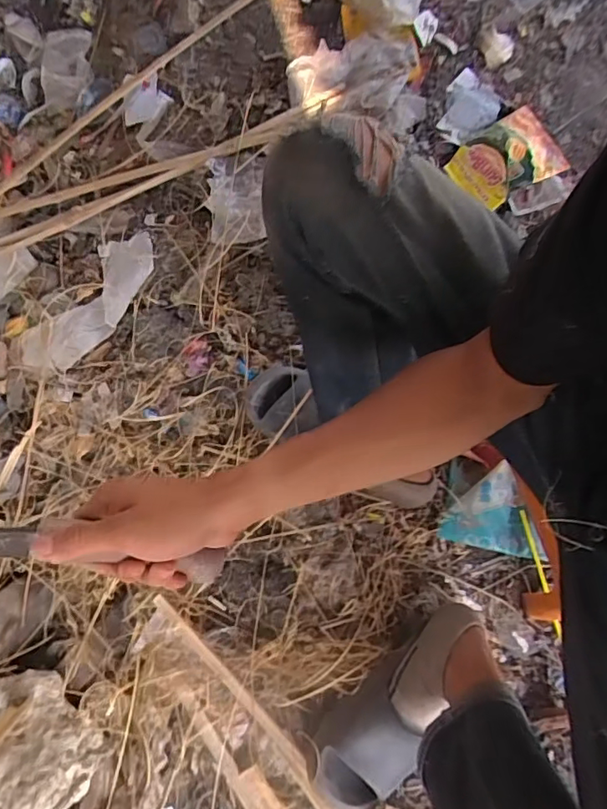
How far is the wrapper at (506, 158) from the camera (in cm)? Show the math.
Edge pixels: (456, 185), (544, 126)
Actual size ≈ 18.3 cm
Size in pixels = √((544 - 456)² + (185 - 126)²) = 106 px
Focal length ≈ 530 px
Distance = focal length × actual size / size in pixels = 530 × 18.3 / 106 = 91.5 cm
